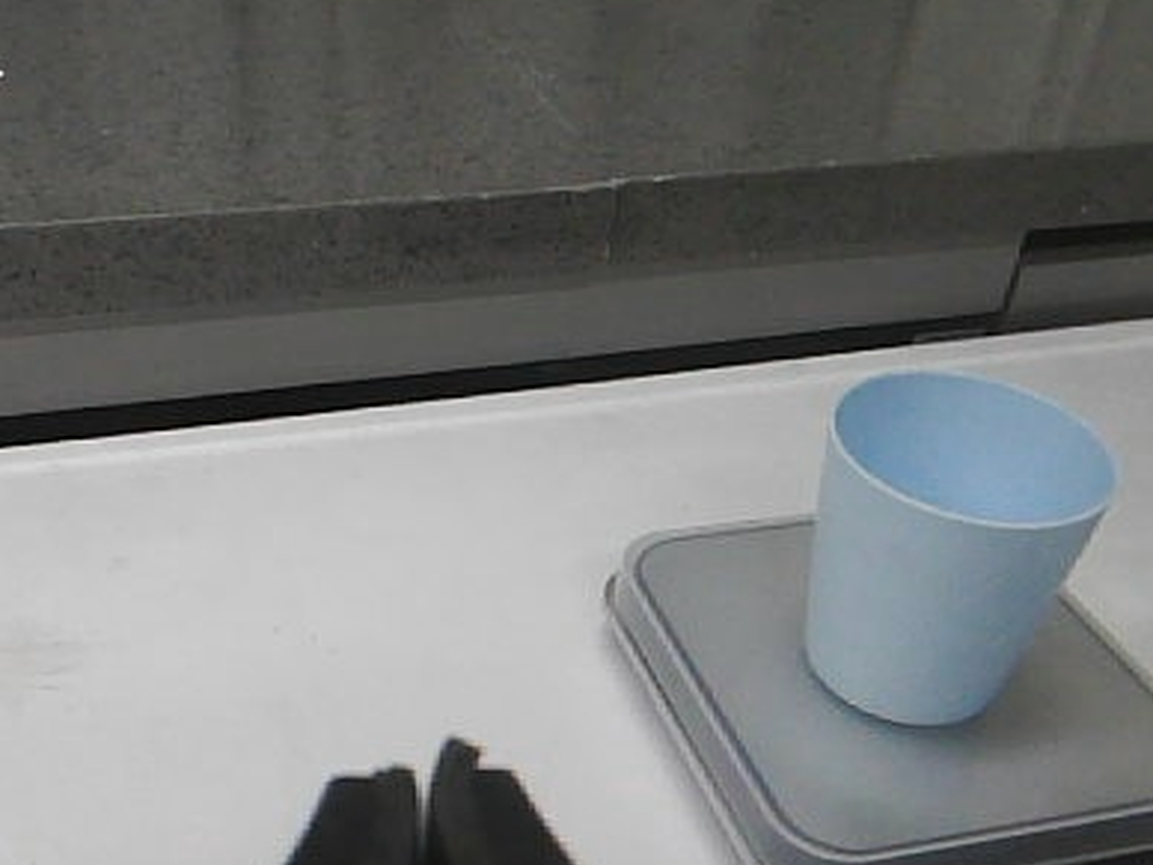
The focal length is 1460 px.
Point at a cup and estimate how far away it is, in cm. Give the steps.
Location: (967, 486)
Edges: (849, 703), (1008, 384)
Apparent size = sqrt((1008 - 849)^2 + (703 - 384)^2) = 356 px
Physical size ≈ 10.1 cm
Distance from the camera = focal length * physical size / apparent size = 1460 * 10.1 / 356 = 41.4 cm
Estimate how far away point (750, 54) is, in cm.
69.6
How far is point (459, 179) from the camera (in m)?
0.564
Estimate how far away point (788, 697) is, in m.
0.432
